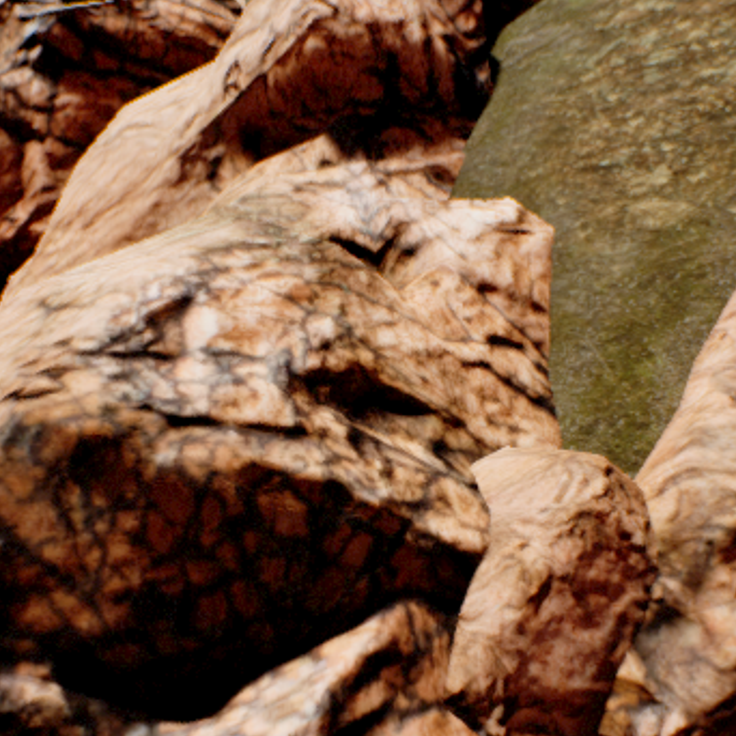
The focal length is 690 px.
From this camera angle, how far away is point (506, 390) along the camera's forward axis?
11.5 m

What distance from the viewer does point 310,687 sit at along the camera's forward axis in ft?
22.7

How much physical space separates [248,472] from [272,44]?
1332 centimetres

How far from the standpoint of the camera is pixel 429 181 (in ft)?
51.9

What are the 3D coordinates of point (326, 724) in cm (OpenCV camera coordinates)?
(-43, 362, 661)

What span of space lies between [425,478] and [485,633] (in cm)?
195

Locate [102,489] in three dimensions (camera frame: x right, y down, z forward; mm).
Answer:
(-2944, 1363, 7340)

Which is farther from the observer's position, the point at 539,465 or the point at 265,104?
the point at 265,104

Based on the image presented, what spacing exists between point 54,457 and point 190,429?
1499 millimetres

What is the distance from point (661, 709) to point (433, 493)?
131 inches

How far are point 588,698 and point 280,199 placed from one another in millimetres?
10888

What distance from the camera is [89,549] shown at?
721 centimetres

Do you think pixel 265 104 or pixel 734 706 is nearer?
pixel 734 706

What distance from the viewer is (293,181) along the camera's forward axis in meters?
15.5

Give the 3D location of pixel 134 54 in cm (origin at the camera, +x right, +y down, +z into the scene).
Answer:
(-805, -1054, 2432)

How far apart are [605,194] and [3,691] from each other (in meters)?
13.2

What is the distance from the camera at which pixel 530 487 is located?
859 centimetres

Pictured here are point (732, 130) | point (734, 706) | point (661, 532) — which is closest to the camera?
point (734, 706)

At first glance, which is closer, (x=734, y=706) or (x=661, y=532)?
(x=734, y=706)

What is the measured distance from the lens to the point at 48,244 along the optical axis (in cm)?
1981

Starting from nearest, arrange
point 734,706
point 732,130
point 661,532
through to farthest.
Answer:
point 734,706 < point 661,532 < point 732,130

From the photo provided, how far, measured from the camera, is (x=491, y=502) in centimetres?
866

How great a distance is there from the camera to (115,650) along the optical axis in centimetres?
710
